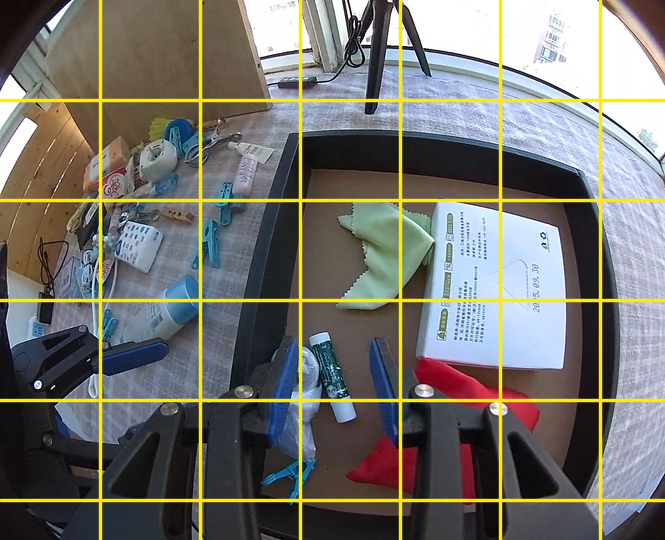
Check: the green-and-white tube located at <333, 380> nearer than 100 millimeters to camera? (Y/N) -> N
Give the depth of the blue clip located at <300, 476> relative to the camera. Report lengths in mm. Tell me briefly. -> 152 millimeters, roughly.
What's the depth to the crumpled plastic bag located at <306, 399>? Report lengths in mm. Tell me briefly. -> 158 millimeters.
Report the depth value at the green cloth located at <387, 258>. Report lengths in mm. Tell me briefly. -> The green cloth located at <387, 258> sits about 196 millimeters away.
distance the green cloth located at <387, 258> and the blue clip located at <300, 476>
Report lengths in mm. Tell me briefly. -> ~188 millimeters
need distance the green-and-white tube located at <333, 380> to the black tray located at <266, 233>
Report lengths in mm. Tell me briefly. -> Around 117 millimeters.
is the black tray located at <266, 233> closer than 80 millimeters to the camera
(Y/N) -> N
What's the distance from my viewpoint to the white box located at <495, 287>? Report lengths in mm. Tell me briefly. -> 150 millimeters or so.
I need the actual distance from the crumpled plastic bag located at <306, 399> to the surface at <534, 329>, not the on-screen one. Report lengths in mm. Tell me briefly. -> 167 millimeters
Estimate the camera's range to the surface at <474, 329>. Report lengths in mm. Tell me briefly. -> Roughly 145 millimeters.
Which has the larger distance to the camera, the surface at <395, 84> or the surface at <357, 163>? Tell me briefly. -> That's the surface at <395, 84>.
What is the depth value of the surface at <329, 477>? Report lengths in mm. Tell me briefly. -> About 161 millimeters from the camera.
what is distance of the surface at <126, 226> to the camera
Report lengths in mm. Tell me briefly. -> Approximately 254 millimeters.
